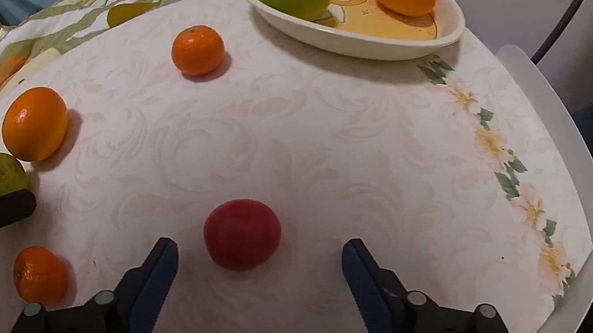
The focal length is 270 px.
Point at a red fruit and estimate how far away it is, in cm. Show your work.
Location: (243, 234)
Opposite edges: (205, 246), (279, 222)
Span in the image = √((279 − 205)² + (246 − 222)²) = 78 px
Real span ≈ 3.3 cm
Distance from the camera = focal length × real span / span in the image = 270 × 3.3 / 78 = 11.4 cm
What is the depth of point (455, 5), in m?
0.158
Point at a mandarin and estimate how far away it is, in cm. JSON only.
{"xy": [197, 50], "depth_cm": 15.9}
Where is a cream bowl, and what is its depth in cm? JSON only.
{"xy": [373, 42], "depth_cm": 13.7}
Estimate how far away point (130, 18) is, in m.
0.525
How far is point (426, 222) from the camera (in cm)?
12.1
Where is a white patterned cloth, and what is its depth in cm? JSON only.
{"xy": [302, 146], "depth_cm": 14.8}
